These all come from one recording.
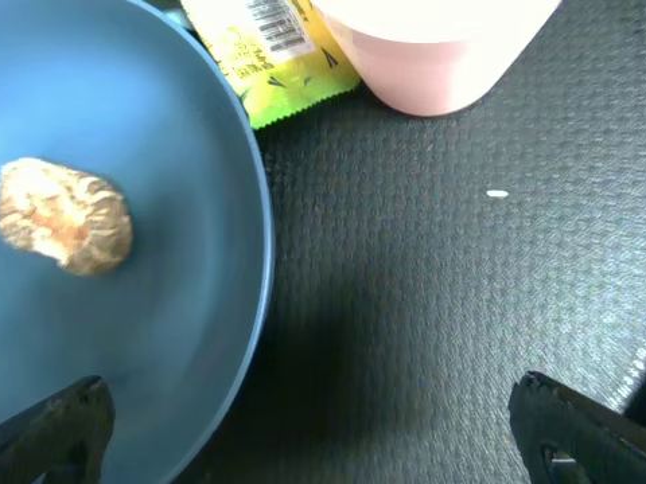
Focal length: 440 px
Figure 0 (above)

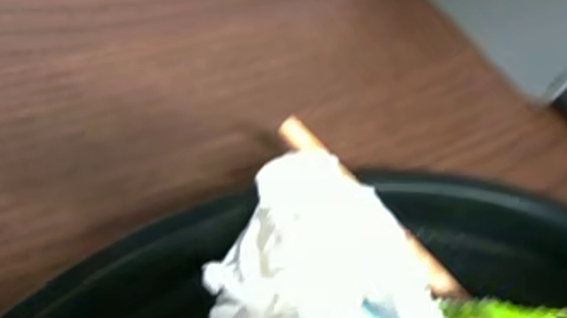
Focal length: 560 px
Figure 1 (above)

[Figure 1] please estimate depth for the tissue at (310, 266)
0.163 metres
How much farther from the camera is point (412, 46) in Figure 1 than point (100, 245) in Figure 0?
0.103 metres
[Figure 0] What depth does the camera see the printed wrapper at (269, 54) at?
0.154 metres
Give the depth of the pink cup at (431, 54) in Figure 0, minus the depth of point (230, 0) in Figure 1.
-0.173 metres
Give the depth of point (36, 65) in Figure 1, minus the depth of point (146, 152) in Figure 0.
0.031 metres
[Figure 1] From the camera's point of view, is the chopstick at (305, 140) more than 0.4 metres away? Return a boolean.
False
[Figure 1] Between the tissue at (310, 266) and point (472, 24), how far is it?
0.191 metres
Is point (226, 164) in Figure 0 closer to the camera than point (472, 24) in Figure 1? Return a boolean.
True
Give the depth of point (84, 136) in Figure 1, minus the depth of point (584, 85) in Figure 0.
0.047 metres
